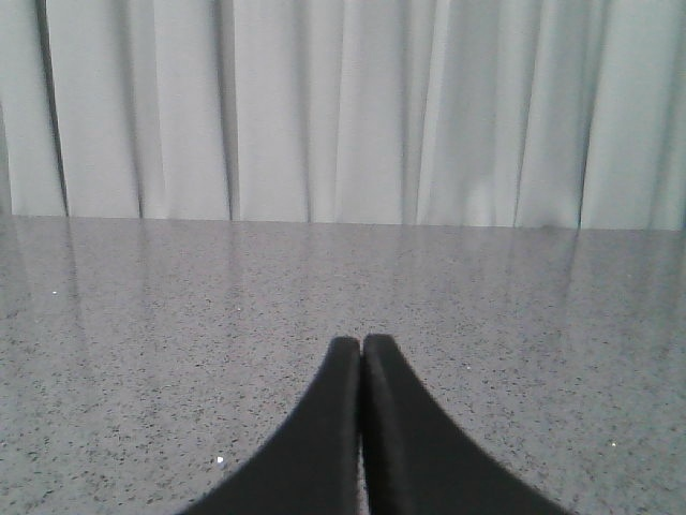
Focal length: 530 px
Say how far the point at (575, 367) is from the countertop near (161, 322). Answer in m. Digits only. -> 0.323
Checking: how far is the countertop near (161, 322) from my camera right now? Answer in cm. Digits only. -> 44.4
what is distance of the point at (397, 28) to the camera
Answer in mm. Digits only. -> 697
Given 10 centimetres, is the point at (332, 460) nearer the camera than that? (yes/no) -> yes
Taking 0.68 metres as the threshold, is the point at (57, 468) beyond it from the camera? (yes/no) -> no
